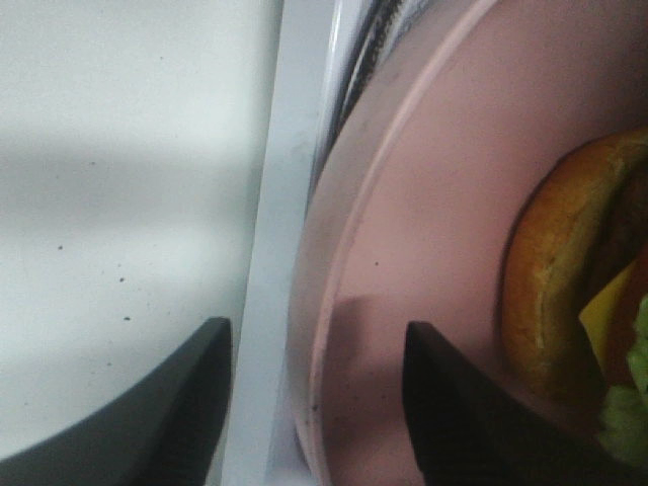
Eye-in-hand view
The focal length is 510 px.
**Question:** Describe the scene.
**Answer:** A pink dish with a curved rim holds what looks like a burger, with a brown bun and bits of yellow, red and green. To the left is a pale surface with small dark specks. Two dark gripper fingers reach in from the bottom.

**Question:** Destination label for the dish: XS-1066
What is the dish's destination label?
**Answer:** XS-1066

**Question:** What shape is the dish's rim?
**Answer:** The rim is curved, like part of a circle.

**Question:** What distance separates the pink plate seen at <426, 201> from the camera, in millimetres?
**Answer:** 150 millimeters

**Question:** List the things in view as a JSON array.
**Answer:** ["pink dish", "burger-like food", "white surface", "black gripper fingers"]

